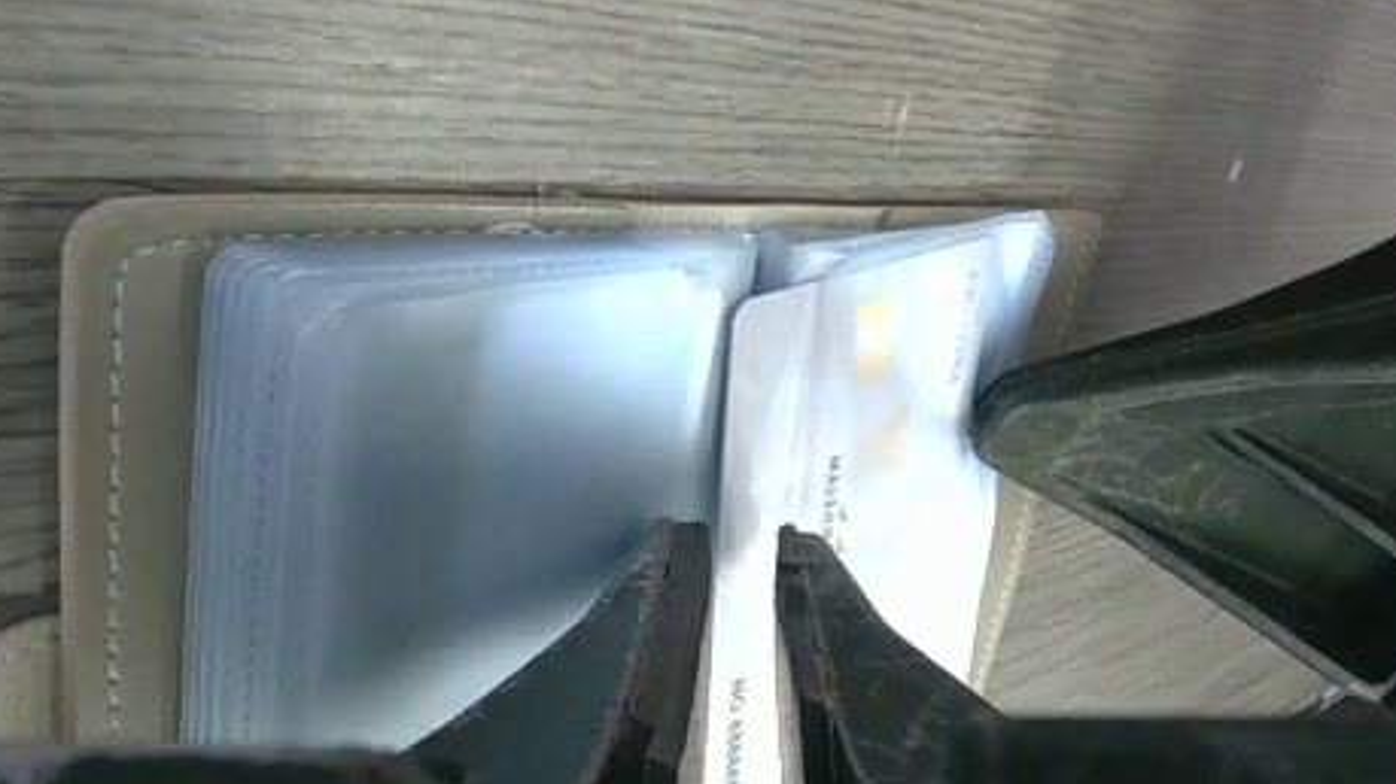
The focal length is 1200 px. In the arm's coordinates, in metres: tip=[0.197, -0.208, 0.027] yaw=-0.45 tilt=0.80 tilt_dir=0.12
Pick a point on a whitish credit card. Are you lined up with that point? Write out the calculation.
Whitish credit card: pixel (853, 481)
Spot straight below the gripper: (703, 535)
Gap right in the image ≈ 0.028 m
Gap up in the image ≈ -0.003 m
Image right, in the arm's axes = (cos(yaw), sin(yaw)) = (cos(-0.45), sin(-0.45)) = (0.900, -0.435)
Image up, in the arm's axes = (-sin(yaw), cos(yaw)) = (0.435, 0.900)
Move = gap right · image right + gap up · image up = 0.028 · (0.900, -0.435) + (-0.003) · (0.435, 0.900) = (0.024, -0.015) m
Goal = tip + move = (0.197, -0.208) + (0.024, -0.015) = (0.221, -0.223) m
Length of the move = √(0.024² + (-0.015)²) = 0.028 m
Lined up (within 0.02 m)? 0.028 ≥ 0.02, so no
